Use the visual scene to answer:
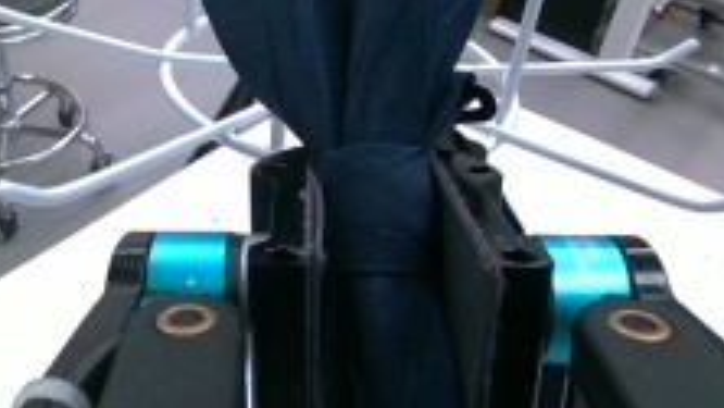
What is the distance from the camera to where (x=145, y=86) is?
5.574 feet

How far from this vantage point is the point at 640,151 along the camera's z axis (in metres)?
1.78

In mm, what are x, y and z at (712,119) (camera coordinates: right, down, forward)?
(919, -225, 1939)

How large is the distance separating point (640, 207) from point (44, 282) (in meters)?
0.41

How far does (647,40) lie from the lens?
222.9 cm

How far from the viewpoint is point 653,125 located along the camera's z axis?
188.4 centimetres

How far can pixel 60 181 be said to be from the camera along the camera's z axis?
135.8 cm

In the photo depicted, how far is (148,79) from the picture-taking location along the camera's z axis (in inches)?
67.96

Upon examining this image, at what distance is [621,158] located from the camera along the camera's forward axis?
0.59 m

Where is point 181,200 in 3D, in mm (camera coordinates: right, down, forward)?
(-125, -2, 478)

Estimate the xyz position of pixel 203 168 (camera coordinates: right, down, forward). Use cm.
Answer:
(-11.6, -2.6, 51.1)

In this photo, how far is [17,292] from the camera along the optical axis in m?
0.40

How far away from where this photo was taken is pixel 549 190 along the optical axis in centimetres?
51.8

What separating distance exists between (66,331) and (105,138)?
122.5 centimetres
